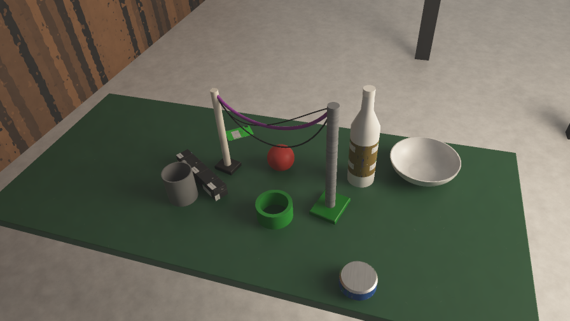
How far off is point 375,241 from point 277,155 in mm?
363

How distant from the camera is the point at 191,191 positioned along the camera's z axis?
45.26 inches

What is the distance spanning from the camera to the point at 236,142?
136.0cm

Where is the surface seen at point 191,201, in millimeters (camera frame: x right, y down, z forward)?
(-259, 114, 1167)

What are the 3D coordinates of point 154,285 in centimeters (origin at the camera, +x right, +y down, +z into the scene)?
(-62.7, 60.0, 202.7)

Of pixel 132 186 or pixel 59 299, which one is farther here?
pixel 59 299

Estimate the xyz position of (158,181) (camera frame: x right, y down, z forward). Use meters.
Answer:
(-0.375, 0.063, 1.242)

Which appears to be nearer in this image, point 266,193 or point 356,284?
point 356,284

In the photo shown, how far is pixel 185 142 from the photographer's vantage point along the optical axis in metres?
1.38

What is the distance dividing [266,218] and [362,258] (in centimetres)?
25.5

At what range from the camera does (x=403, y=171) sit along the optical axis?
1.22 m

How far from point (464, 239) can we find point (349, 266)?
0.31 metres

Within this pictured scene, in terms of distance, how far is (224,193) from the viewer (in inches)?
46.46

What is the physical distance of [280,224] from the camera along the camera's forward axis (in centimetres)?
107.8

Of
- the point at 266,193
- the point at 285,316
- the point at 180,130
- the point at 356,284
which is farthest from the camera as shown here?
the point at 285,316

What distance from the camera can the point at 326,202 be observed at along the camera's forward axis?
1.10m

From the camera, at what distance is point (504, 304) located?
905mm

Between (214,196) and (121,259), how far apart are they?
1246mm

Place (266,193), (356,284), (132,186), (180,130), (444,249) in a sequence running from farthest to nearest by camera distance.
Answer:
(180,130) → (132,186) → (266,193) → (444,249) → (356,284)

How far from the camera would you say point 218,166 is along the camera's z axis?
125.7 centimetres

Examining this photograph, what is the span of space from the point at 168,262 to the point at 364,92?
2.067ft

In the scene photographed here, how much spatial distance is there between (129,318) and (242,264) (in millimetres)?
1173
